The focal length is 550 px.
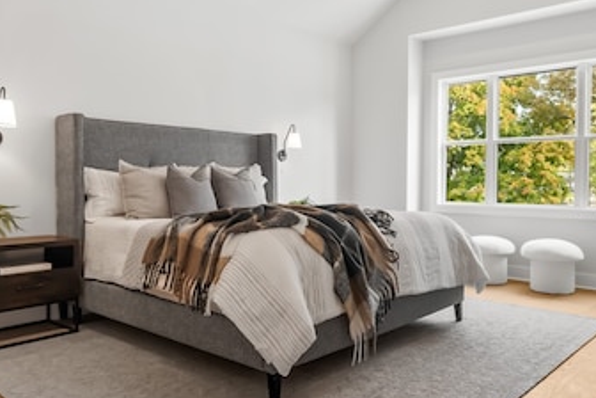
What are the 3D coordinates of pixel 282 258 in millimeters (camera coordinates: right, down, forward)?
(-67, 258, 2419)

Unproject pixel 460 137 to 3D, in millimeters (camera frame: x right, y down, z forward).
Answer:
(1813, -690, 6153)

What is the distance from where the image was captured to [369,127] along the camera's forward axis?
21.1 ft

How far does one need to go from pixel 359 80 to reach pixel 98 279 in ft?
13.3

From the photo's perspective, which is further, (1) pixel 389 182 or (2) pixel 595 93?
(1) pixel 389 182

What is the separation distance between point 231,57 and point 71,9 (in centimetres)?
157

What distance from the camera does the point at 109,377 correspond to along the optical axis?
2720mm

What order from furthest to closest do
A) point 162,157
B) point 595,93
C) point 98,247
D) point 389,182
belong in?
point 389,182 > point 595,93 > point 162,157 > point 98,247

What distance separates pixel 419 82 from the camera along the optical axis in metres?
6.27

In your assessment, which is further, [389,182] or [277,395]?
[389,182]

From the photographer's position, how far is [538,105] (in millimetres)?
5537

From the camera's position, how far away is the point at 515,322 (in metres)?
3.76

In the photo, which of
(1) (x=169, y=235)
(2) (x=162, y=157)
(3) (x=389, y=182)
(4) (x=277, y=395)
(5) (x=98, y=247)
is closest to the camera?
(4) (x=277, y=395)

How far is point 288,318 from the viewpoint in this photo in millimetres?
2349

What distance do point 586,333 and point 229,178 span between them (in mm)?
2666

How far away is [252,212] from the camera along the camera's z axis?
277 centimetres

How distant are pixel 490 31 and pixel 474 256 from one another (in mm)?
3172

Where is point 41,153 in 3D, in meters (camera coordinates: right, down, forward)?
(-1.80, -0.32, 3.84)

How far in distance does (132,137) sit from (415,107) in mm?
3361

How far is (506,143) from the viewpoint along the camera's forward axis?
5.78 meters

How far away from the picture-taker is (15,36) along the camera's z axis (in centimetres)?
366

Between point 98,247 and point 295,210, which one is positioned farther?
point 98,247

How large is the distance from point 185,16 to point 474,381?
3689mm
